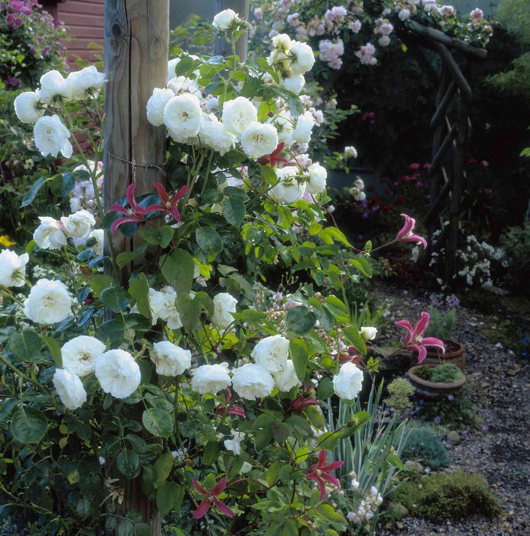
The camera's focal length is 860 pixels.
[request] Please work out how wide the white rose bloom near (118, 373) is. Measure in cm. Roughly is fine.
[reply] I'd estimate 8 cm.
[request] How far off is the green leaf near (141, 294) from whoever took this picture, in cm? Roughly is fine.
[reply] The camera is 149 cm from the green leaf near (141, 294).
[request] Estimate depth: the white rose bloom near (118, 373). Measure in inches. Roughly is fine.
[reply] Roughly 55 in from the viewpoint.
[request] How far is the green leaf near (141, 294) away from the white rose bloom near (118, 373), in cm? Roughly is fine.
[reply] About 15 cm apart.
